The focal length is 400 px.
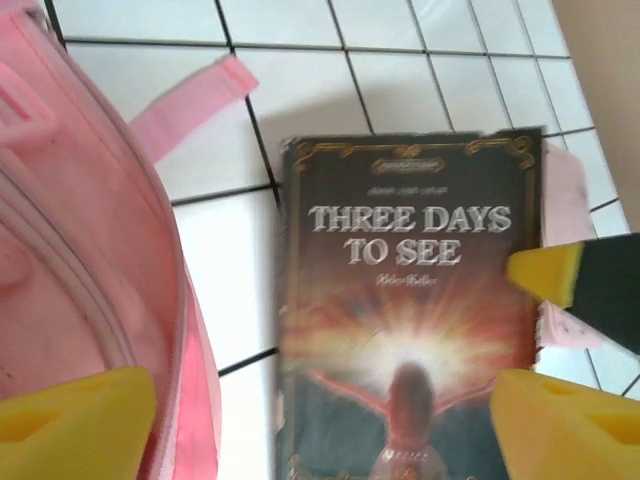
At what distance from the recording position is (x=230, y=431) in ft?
0.71

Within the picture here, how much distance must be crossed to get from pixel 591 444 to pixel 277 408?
0.643ft

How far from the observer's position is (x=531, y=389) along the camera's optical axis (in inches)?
3.06

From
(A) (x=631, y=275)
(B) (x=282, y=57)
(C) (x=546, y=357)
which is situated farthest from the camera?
(C) (x=546, y=357)

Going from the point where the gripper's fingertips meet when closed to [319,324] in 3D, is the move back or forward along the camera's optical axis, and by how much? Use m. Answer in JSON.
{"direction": "forward", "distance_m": 0.136}

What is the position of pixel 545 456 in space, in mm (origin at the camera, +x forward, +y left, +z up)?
(73, -42, -40)

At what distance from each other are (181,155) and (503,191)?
187mm

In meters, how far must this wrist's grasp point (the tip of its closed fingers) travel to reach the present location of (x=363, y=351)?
0.14

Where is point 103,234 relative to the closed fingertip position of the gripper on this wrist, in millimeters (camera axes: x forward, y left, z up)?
(69, 90, 37)

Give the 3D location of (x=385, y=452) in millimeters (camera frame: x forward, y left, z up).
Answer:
(224, -38, -120)

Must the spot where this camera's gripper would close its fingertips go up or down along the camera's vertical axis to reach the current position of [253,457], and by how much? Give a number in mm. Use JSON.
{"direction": "down", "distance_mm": 87}

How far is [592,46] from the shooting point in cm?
53.6

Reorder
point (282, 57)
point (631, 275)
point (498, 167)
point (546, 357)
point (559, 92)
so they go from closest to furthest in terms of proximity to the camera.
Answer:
point (631, 275) < point (498, 167) < point (282, 57) < point (546, 357) < point (559, 92)

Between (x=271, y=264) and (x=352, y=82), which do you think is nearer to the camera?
(x=271, y=264)

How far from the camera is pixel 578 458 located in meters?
0.06

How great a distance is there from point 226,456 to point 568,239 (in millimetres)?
409

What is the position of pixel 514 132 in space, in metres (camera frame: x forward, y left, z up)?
(0.222, -0.111, 0.062)

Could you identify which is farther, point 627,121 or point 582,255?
point 627,121

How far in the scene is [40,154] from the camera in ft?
0.52

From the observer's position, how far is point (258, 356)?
0.23m

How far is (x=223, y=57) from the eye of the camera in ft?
0.85

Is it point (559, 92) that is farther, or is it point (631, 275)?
point (559, 92)

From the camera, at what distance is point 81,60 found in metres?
0.21

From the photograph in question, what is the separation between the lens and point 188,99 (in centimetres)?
24.2

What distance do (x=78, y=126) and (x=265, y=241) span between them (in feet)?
0.39

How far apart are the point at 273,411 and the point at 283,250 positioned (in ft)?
0.31

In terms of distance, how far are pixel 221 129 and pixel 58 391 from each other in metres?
0.20
